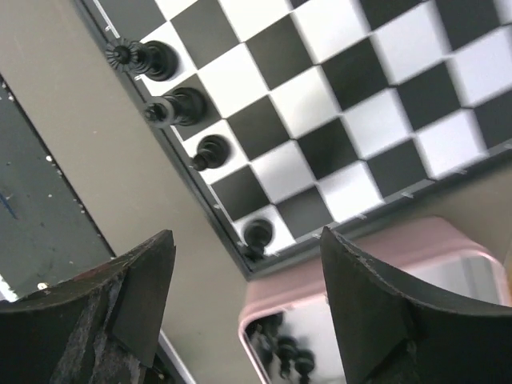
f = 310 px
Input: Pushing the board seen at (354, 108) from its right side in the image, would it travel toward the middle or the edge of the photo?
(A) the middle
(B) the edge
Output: A
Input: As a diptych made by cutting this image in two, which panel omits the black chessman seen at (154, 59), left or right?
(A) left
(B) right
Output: B
